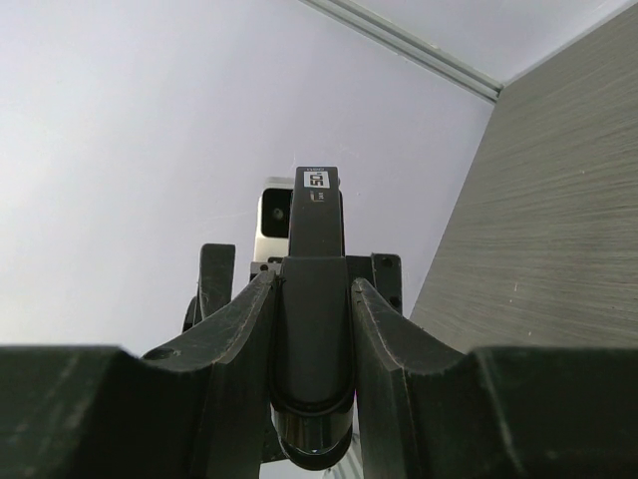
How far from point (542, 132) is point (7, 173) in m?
0.85

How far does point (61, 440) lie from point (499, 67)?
854 mm

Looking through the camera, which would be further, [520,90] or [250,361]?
[520,90]

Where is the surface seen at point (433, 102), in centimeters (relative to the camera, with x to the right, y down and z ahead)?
(22.2, -26.9, 76.5)

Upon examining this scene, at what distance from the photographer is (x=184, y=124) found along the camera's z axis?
2.281 ft

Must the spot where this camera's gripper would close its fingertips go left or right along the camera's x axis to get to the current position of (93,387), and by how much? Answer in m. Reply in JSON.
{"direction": "left", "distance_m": 0.018}

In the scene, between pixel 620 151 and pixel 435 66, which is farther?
pixel 435 66

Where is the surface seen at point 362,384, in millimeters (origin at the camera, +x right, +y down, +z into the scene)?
(12, 41, 110)

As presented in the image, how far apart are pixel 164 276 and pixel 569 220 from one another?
615 mm

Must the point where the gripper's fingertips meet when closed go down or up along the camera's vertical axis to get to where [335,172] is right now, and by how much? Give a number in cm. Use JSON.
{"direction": "up", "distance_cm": 5.5}

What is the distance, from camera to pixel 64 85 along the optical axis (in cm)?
66.5

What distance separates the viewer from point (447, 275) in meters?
0.63

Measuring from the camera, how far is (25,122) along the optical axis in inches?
25.82

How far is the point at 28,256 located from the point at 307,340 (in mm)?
720

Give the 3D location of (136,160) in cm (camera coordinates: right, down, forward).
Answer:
(-32.4, -13.9, 68.2)

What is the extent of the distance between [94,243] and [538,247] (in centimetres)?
68.2

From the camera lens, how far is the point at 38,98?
659 millimetres

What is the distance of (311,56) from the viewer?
73.0 cm

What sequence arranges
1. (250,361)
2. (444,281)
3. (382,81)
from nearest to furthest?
(250,361) → (444,281) → (382,81)

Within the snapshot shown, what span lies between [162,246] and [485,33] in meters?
0.67

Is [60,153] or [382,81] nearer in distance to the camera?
[60,153]

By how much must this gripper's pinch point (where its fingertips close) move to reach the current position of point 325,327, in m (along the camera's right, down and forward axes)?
(0.004, 0.012, -0.015)

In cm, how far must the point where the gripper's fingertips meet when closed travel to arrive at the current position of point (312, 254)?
1.7

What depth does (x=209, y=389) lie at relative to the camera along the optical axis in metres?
0.06

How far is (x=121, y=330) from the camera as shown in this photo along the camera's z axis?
2.229 ft

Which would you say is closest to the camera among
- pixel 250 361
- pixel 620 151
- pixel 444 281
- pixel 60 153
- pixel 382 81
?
pixel 250 361

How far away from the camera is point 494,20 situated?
626 mm
